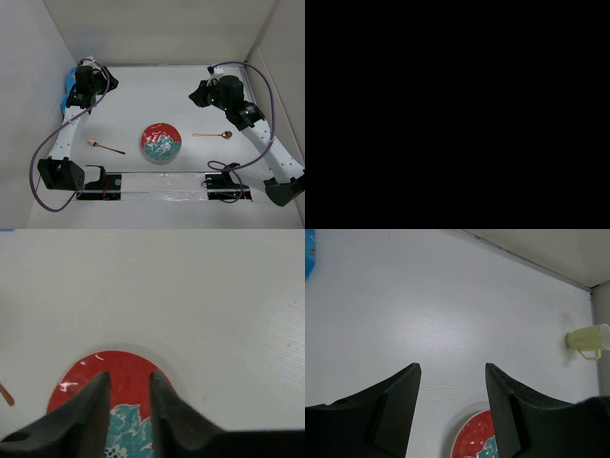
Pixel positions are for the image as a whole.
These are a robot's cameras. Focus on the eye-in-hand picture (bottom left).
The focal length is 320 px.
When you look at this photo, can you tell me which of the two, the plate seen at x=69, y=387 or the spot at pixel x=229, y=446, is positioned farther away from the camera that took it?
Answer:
plate seen at x=69, y=387
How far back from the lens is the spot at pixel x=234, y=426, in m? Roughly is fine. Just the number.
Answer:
0.41
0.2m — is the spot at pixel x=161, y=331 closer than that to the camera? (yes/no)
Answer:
No.
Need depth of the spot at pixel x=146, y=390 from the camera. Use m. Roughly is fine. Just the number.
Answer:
0.45
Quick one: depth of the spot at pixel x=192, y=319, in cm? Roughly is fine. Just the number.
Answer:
46
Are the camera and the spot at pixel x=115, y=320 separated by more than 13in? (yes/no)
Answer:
Yes.
